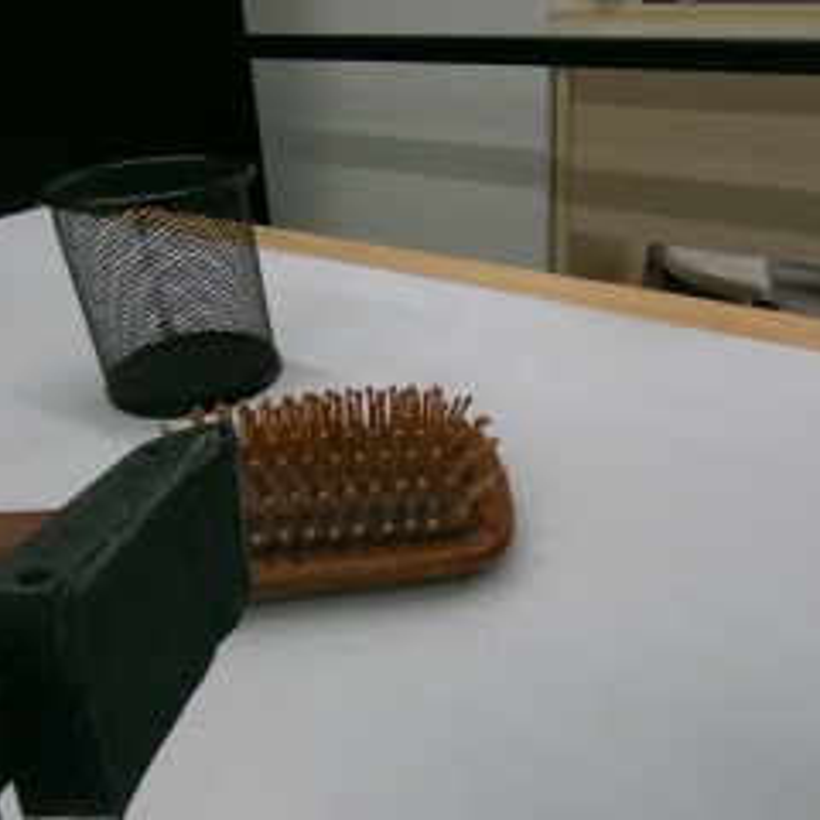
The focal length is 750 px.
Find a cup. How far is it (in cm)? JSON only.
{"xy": [152, 213], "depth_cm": 29.1}
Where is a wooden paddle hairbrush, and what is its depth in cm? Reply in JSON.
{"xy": [374, 476], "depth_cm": 23.9}
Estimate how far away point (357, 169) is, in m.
1.689
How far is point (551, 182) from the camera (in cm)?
148.8
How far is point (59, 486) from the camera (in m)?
0.287
